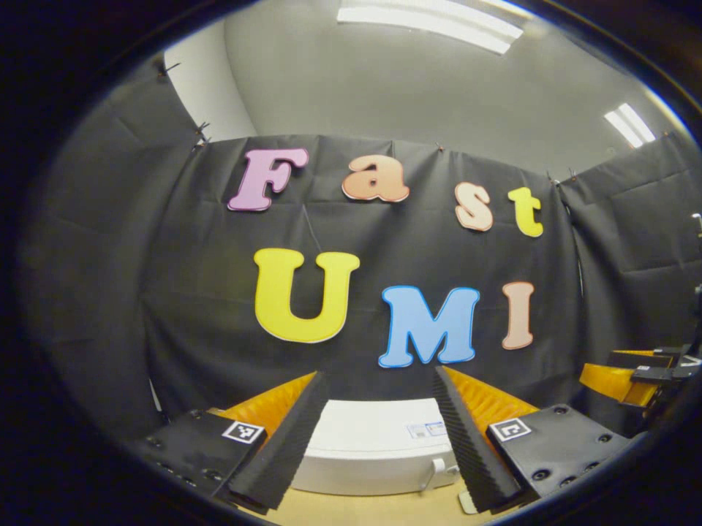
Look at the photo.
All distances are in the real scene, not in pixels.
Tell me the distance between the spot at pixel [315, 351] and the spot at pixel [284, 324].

about 138 millimeters

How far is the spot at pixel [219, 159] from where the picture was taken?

about 876 millimeters

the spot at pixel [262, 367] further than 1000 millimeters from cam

no

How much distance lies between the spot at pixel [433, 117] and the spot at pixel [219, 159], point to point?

about 1889 millimeters

